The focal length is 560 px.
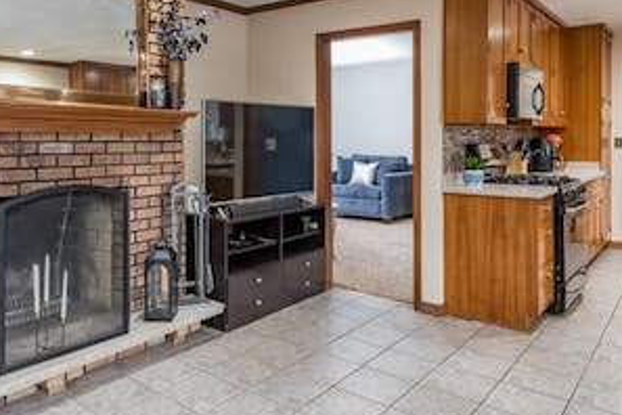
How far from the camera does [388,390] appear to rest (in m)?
2.94

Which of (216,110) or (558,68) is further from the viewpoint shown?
(558,68)

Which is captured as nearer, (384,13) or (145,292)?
(145,292)

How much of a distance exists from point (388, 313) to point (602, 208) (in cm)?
322

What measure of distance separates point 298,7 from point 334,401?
3.10 meters

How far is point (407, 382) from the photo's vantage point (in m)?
3.04

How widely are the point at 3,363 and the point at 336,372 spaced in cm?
165

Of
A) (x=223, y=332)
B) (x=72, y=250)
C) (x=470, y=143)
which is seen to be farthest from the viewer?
(x=470, y=143)

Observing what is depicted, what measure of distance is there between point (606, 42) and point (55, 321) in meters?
5.96

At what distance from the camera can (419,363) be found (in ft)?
10.8

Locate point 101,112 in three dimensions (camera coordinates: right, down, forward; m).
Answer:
(-1.09, -0.50, 2.75)

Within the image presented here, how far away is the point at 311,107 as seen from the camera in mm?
4495

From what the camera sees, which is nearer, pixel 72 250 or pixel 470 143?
pixel 72 250

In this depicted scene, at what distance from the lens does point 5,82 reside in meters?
2.50

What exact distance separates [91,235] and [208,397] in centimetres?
103

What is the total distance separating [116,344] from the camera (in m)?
2.92

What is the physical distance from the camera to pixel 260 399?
2786 millimetres

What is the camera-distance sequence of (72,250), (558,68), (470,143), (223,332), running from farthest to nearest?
(558,68) → (470,143) → (223,332) → (72,250)

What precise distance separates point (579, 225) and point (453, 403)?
2345 mm

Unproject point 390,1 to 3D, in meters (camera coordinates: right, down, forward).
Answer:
(0.57, -1.54, 4.10)

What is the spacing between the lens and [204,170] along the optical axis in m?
3.69

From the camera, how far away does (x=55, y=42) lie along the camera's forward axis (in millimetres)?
2708

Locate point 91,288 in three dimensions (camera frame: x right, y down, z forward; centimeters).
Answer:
(-120, 43, 299)
